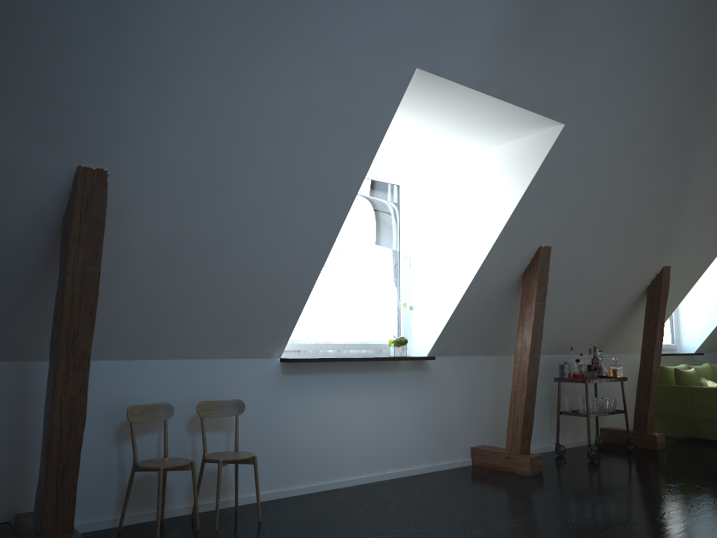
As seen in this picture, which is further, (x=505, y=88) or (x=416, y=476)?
(x=416, y=476)

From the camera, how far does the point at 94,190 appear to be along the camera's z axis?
2940 millimetres

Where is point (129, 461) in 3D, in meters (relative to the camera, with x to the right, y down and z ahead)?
(-1.35, 1.13, 3.66)

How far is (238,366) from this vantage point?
416 centimetres

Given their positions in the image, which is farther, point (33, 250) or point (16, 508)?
point (16, 508)

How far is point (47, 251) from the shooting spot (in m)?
3.07

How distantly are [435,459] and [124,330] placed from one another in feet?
9.41

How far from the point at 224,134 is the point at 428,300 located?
8.75 feet

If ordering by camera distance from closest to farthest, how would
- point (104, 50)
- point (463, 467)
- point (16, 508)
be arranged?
1. point (104, 50)
2. point (16, 508)
3. point (463, 467)

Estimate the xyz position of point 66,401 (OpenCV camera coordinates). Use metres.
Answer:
(-1.37, 0.62, 2.92)

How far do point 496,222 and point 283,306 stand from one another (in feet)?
5.95

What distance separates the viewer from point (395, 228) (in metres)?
11.1

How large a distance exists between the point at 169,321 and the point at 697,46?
4.20m

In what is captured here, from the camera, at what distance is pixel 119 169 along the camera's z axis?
300cm

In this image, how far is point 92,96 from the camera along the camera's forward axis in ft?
8.99

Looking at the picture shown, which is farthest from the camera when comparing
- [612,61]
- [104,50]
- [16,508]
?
[612,61]

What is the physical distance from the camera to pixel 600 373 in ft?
19.6

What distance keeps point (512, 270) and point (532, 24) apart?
2061 mm

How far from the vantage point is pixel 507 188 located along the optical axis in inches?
186

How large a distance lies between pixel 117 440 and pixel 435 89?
2819 millimetres

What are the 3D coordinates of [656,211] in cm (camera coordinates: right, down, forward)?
(273, -52, 569)

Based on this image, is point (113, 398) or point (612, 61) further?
point (612, 61)

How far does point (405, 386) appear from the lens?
507cm
